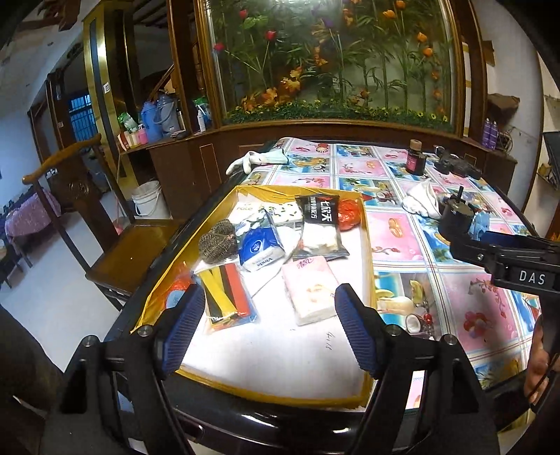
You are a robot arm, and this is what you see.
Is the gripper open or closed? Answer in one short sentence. The gripper is open.
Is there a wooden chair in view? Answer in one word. Yes
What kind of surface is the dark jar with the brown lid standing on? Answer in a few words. A table with a colourful patterned cover
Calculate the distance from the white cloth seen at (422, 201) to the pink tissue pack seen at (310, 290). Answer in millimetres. 291 mm
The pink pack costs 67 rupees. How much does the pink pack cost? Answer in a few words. 67 rupees
